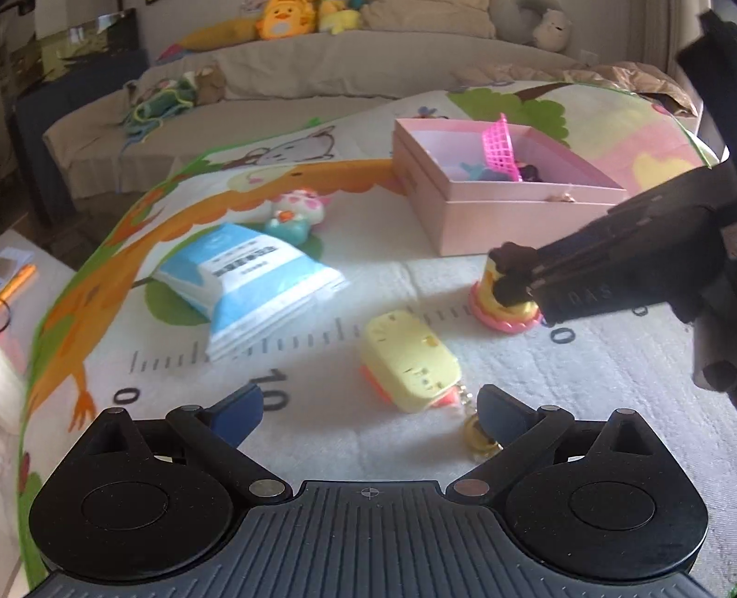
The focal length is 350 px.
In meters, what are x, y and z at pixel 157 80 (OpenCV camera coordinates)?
(-1.139, -1.186, 1.336)

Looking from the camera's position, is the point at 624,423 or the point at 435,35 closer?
the point at 624,423

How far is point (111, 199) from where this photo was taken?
112.7 centimetres

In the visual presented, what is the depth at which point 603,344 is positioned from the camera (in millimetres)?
211

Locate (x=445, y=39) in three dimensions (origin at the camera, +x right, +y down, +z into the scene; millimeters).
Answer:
(258, -877, 907)

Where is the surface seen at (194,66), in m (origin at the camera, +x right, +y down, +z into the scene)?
(-0.850, -1.141, 1.256)

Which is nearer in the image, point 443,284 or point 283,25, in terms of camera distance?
point 443,284

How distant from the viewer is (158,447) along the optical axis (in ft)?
0.25

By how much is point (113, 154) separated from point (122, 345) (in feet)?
4.18

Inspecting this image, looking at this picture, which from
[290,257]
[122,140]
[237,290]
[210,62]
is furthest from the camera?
[210,62]

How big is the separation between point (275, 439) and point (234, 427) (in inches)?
2.75

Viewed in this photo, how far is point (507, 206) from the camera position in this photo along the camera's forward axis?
0.26 metres

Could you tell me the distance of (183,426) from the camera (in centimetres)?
8.0

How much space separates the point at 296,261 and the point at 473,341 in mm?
127

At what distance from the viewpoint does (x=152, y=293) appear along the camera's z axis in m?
0.26

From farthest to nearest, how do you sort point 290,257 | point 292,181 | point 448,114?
point 448,114 > point 292,181 > point 290,257

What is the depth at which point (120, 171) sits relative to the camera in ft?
3.31

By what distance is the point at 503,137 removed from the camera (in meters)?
0.32

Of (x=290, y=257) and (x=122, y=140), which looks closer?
(x=290, y=257)

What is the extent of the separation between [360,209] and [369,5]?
3.828ft

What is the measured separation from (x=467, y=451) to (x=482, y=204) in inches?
7.10

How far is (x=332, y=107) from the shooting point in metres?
1.02

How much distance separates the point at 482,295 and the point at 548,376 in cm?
6.9
